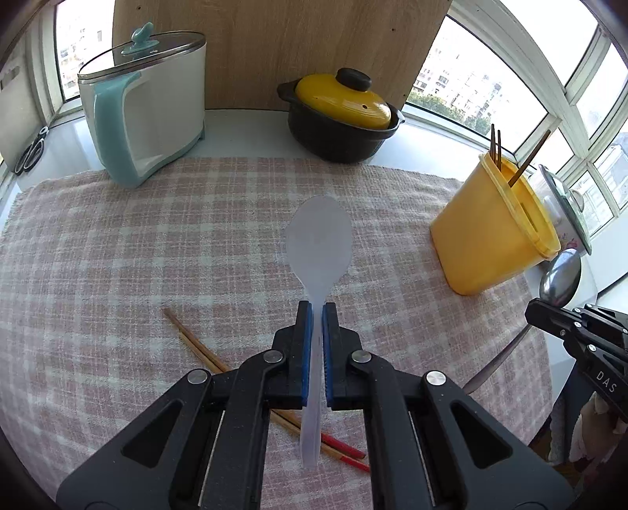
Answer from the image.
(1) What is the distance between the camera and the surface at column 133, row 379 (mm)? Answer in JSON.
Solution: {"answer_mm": 139}
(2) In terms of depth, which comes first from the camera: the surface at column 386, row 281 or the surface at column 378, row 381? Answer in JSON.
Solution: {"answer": "surface at column 378, row 381"}
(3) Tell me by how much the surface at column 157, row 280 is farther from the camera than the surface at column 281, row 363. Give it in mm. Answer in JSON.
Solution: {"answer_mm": 113}
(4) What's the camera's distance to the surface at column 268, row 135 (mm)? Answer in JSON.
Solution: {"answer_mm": 334}
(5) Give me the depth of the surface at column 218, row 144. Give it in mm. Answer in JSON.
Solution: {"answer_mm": 300}
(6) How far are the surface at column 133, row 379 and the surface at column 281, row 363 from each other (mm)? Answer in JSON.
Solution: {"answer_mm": 171}
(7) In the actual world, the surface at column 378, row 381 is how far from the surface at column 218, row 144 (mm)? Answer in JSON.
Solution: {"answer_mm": 338}
